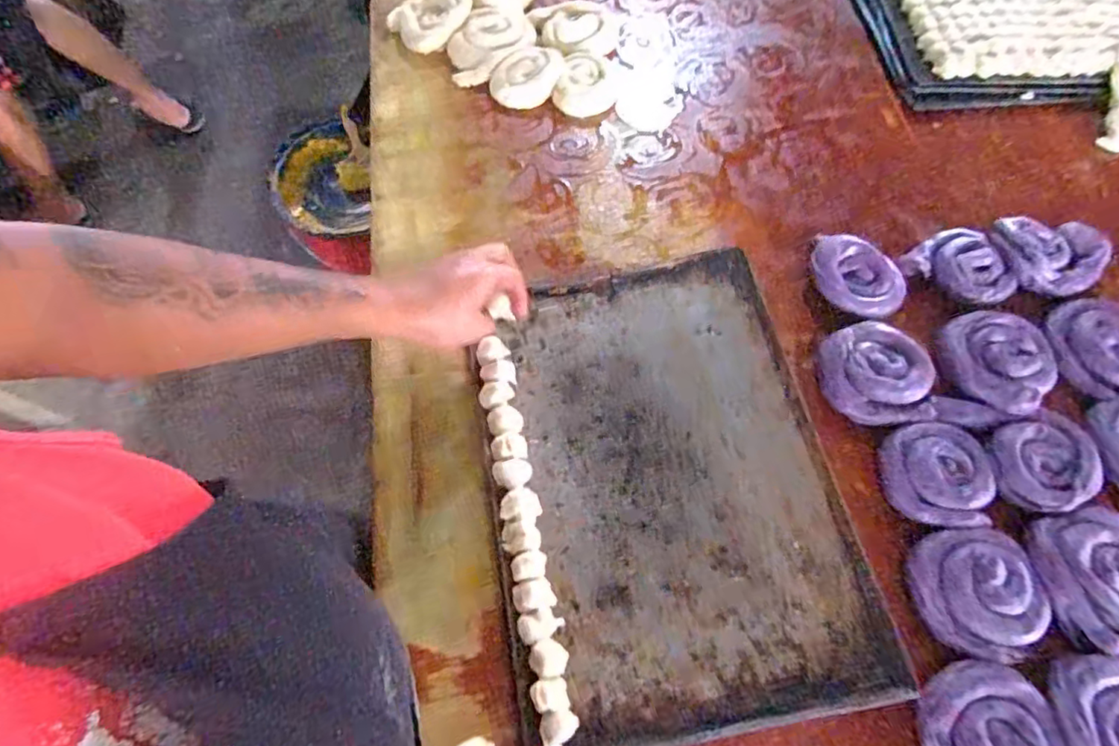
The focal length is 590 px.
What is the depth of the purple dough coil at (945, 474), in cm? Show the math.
Endpoints: (879, 474), (994, 474)
Real span ≈ 11.4 cm
Span in pixels = 994 - 879 = 115 px
Depth = focal length * real span / span in pixels = 590 * 11.4 / 115 = 58.5 cm
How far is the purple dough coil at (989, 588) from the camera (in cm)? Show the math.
Endpoints: (912, 599), (1048, 599)
Real span ≈ 12.3 cm
Span in pixels = 1048 - 912 = 136 px
Depth = focal length * real span / span in pixels = 590 * 12.3 / 136 = 53.4 cm
